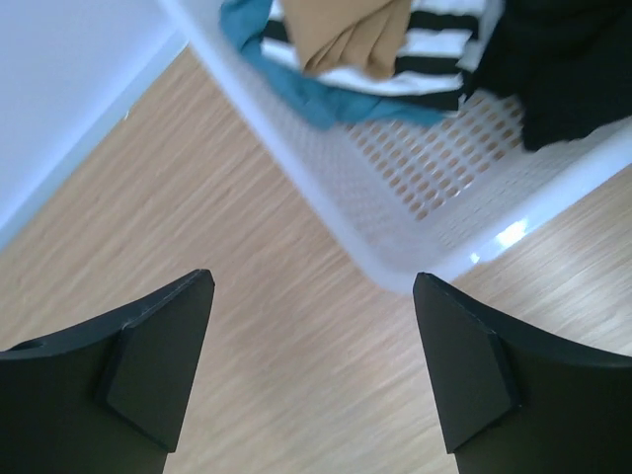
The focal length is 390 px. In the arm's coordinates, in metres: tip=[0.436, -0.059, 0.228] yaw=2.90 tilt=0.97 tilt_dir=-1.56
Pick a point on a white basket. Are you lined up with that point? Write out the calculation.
White basket: pixel (413, 199)
Spot straight below the gripper: (368, 272)
Offset right in the picture ≈ 0.019 m
Offset up in the picture ≈ 0.060 m
Picture right, in the arm's axes = (cos(yaw), sin(yaw)) = (cos(2.90), sin(2.90)) = (-0.971, 0.239)
Picture up, in the arm's axes = (-sin(yaw), cos(yaw)) = (-0.239, -0.971)
Move = offset right · picture right + offset up · picture up = 0.019 · (-0.971, 0.239) + 0.060 · (-0.239, -0.971) = (-0.033, -0.054) m
New position = tip + move = (0.436, -0.059) + (-0.033, -0.054) = (0.403, -0.113) m
Length of the move = √((-0.033)² + (-0.054)²) = 0.063 m
Lined up (within 0.02 m)? 0.063 ≥ 0.02, so no
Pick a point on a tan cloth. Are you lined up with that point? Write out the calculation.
Tan cloth: pixel (334, 34)
Spot straight below the gripper: (368, 272)
Offset right in the picture ≈ -0.026 m
Offset up in the picture ≈ 0.167 m
Picture right, in the arm's axes = (cos(yaw), sin(yaw)) = (cos(2.90), sin(2.90)) = (-0.971, 0.239)
Picture up, in the arm's axes = (-sin(yaw), cos(yaw)) = (-0.239, -0.971)
Move = offset right · picture right + offset up · picture up = -0.026 · (-0.971, 0.239) + 0.167 · (-0.239, -0.971) = (-0.015, -0.168) m
New position = tip + move = (0.436, -0.059) + (-0.015, -0.168) = (0.421, -0.227) m
Length of the move = √((-0.015)² + (-0.168)²) = 0.169 m
Lined up (within 0.02 m)? 0.169 ≥ 0.02, so no
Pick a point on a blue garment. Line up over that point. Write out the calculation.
Blue garment: pixel (326, 106)
Spot straight below the gripper: (368, 272)
Offset right in the picture ≈ -0.044 m
Offset up in the picture ≈ 0.132 m
Picture right, in the arm's axes = (cos(yaw), sin(yaw)) = (cos(2.90), sin(2.90)) = (-0.971, 0.239)
Picture up, in the arm's axes = (-sin(yaw), cos(yaw)) = (-0.239, -0.971)
Move = offset right · picture right + offset up · picture up = -0.044 · (-0.971, 0.239) + 0.132 · (-0.239, -0.971) = (0.011, -0.139) m
New position = tip + move = (0.436, -0.059) + (0.011, -0.139) = (0.447, -0.198) m
Length of the move = √(0.011² + (-0.139)²) = 0.139 m
Lined up before moving (within 0.02 m)? 0.139 ≥ 0.02, so no
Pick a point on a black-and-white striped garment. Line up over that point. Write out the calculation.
Black-and-white striped garment: pixel (448, 34)
Spot straight below the gripper: (368, 272)
Offset right in the picture ≈ 0.051 m
Offset up in the picture ≈ 0.172 m
Picture right, in the arm's axes = (cos(yaw), sin(yaw)) = (cos(2.90), sin(2.90)) = (-0.971, 0.239)
Picture up, in the arm's axes = (-sin(yaw), cos(yaw)) = (-0.239, -0.971)
Move = offset right · picture right + offset up · picture up = 0.051 · (-0.971, 0.239) + 0.172 · (-0.239, -0.971) = (-0.091, -0.155) m
New position = tip + move = (0.436, -0.059) + (-0.091, -0.155) = (0.345, -0.214) m
Length of the move = √((-0.091)² + (-0.155)²) = 0.180 m
Lined up before moving (within 0.02 m)? 0.180 ≥ 0.02, so no
